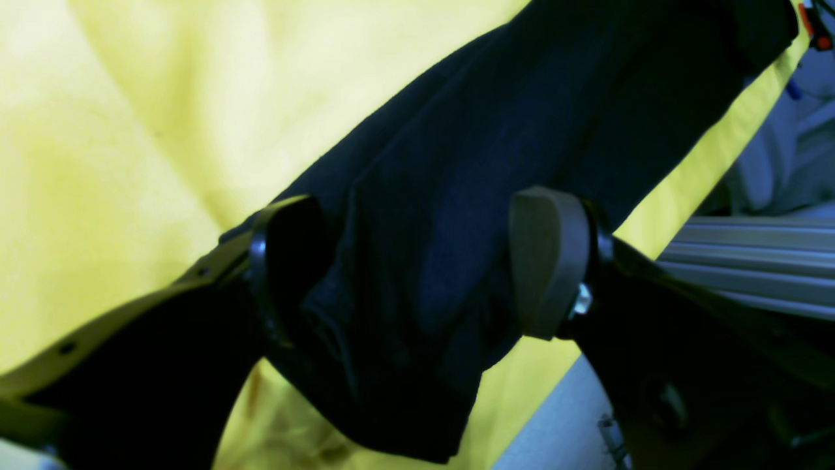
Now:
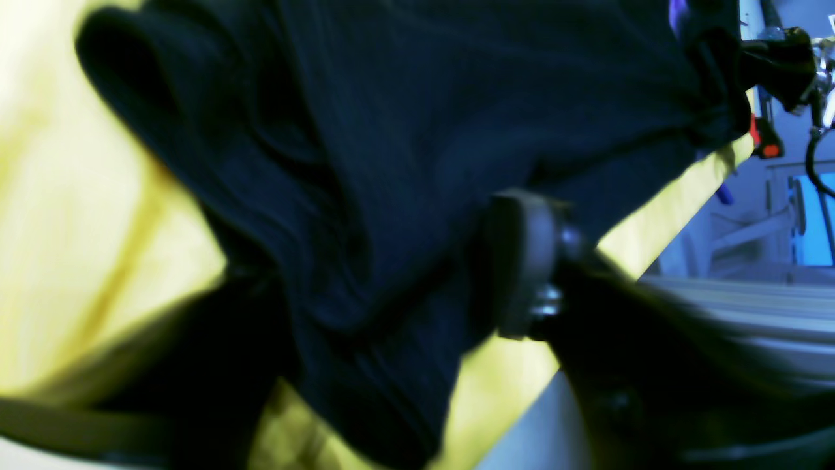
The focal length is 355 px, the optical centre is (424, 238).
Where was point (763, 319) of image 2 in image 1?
[811, 263]
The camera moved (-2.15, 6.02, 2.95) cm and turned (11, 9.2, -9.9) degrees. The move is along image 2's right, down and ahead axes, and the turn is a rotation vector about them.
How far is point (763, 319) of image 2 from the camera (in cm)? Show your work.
In image 1: (811, 263)
Lens distortion: too large to triangulate
Depth ~ 27.8 cm
